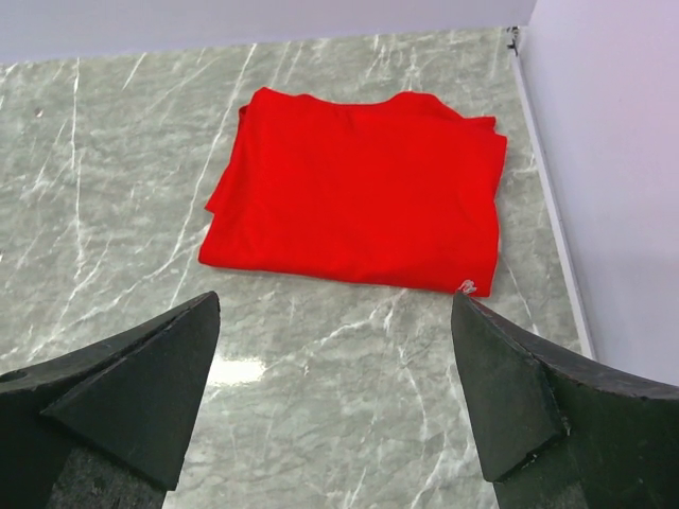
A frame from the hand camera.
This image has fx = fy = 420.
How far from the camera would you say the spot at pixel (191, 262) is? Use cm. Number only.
44.1
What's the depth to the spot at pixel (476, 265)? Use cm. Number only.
39.5
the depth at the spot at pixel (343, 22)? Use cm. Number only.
53.4
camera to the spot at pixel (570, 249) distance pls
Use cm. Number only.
44.1
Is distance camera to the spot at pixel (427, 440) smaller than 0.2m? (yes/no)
no
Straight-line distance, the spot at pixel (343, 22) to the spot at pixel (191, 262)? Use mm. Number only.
357
